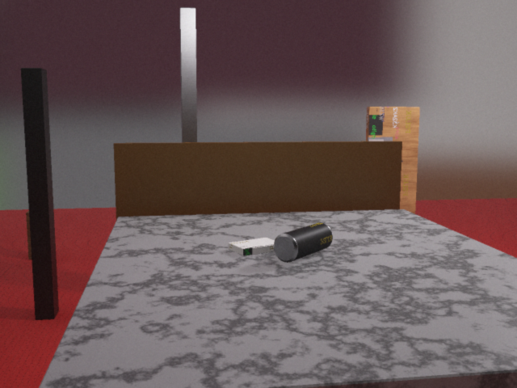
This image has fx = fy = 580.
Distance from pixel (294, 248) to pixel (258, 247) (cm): 10.1cm
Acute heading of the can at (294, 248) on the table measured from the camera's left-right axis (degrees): 53°
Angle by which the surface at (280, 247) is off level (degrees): 90°
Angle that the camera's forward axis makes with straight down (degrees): 82°
